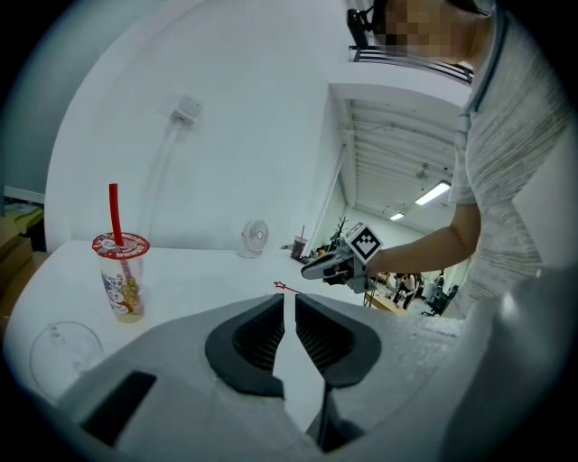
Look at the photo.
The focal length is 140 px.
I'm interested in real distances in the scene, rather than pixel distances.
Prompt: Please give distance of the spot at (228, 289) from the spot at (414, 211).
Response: About 485.8 centimetres.

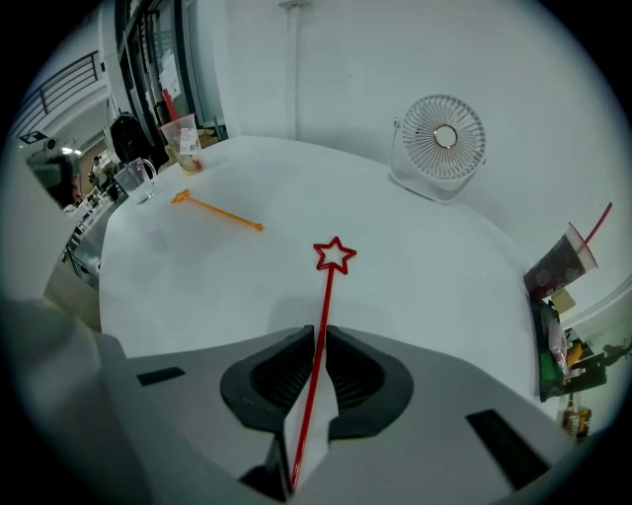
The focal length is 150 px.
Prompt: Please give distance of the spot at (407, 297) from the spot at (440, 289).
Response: About 4.8 centimetres.

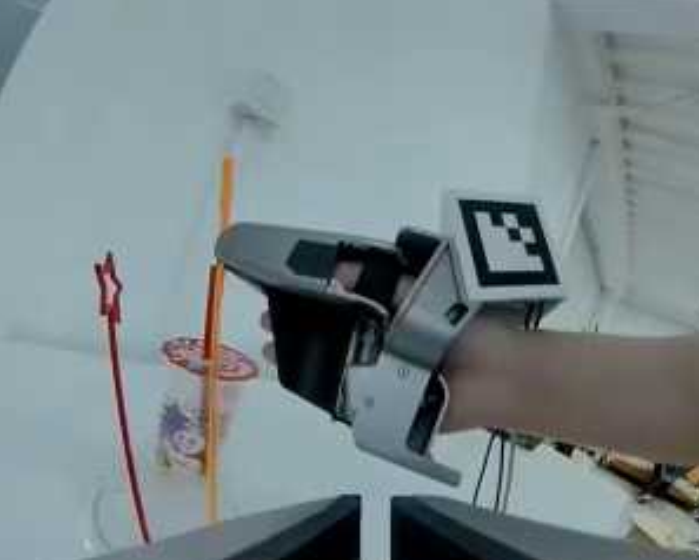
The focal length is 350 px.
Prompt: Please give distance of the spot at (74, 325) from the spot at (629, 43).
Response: About 244.2 centimetres.

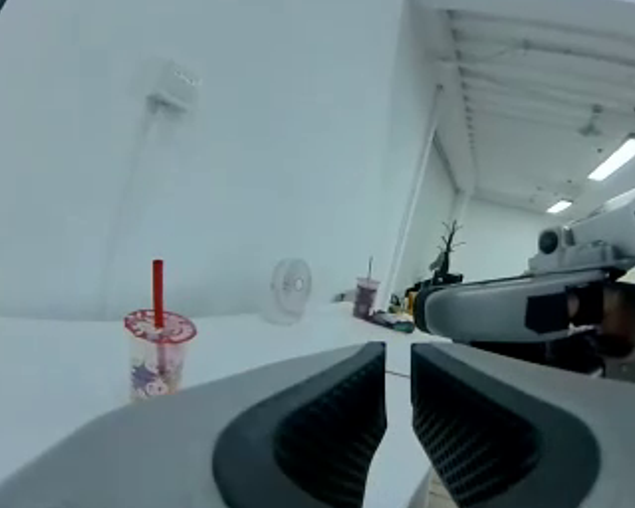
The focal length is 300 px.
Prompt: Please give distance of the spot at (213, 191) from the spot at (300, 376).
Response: About 77.5 centimetres.

